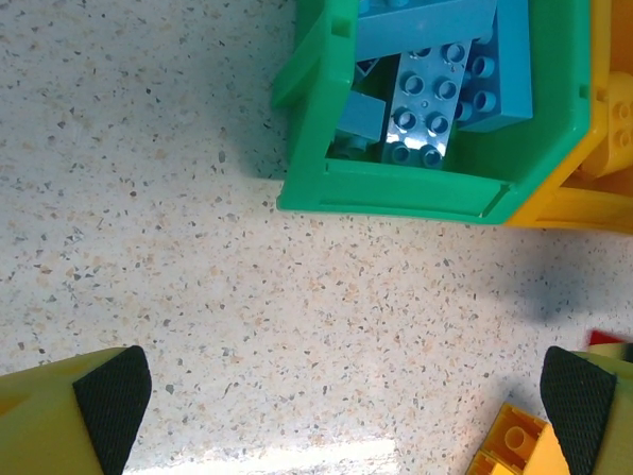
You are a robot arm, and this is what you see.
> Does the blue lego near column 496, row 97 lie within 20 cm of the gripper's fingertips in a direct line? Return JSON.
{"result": true}
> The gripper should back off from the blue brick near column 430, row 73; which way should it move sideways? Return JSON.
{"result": "left"}
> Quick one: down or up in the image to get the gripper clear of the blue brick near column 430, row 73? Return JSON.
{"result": "down"}
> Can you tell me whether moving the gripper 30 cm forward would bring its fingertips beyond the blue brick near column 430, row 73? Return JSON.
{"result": true}
